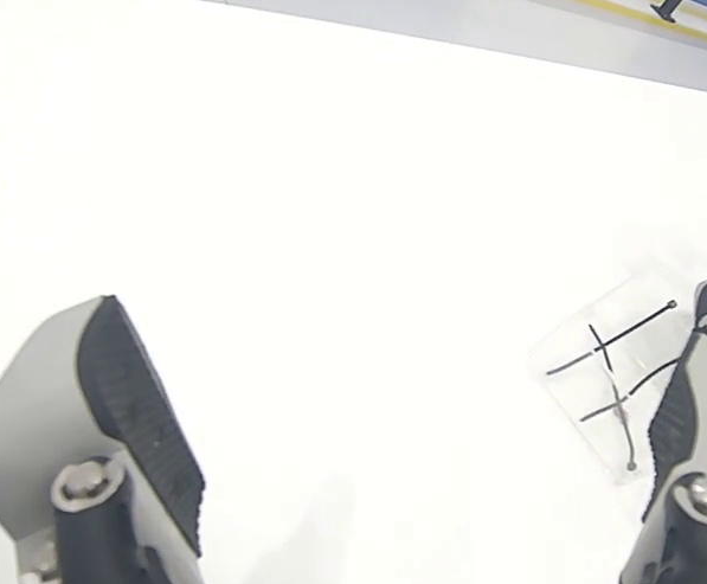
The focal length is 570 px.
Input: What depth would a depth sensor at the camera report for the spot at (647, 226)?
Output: Along the camera's viewing axis, the spot at (647, 226) is 47.2 cm out.
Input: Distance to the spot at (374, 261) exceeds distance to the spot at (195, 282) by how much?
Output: The range offset of the spot at (374, 261) beyond the spot at (195, 282) is 5.2 cm.
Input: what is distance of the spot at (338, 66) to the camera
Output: The depth of the spot at (338, 66) is 42.4 cm.
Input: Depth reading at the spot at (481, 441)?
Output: The spot at (481, 441) appears at a camera distance of 27.9 cm.
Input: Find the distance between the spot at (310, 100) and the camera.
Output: Seen from the camera, the spot at (310, 100) lies at a depth of 38.7 cm.
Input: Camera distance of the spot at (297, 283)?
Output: The spot at (297, 283) lies at roughly 29.3 cm from the camera.
